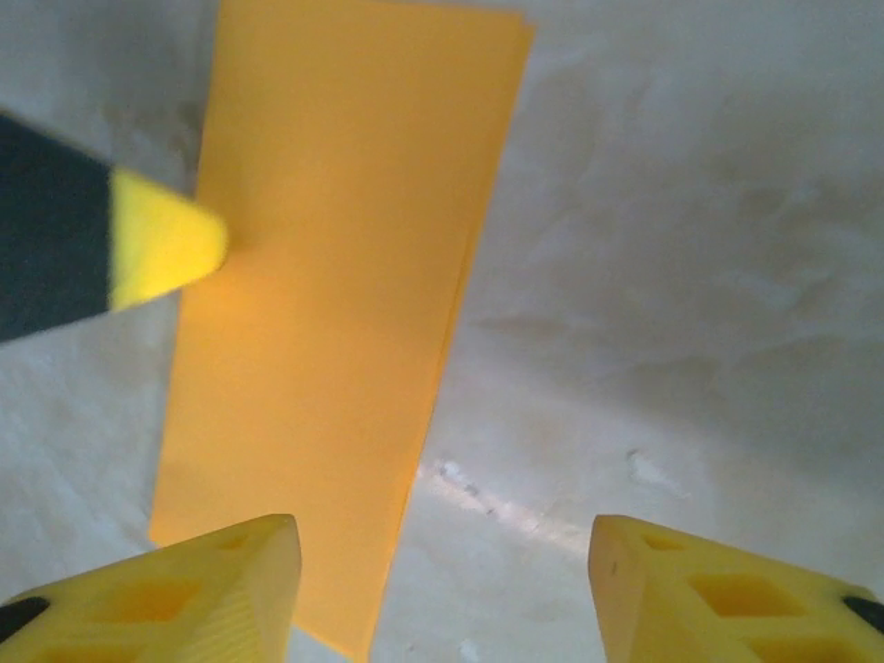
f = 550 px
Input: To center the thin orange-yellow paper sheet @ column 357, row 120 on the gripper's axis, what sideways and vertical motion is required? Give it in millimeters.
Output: Go 24 millimeters to the left and 61 millimeters up.
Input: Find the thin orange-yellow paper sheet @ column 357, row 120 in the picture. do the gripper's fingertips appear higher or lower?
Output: The gripper's fingertips are lower in the picture.
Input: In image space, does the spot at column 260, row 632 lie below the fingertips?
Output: Yes.
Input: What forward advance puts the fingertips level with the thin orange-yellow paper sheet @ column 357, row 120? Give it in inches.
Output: 3.8 inches along the approach axis.
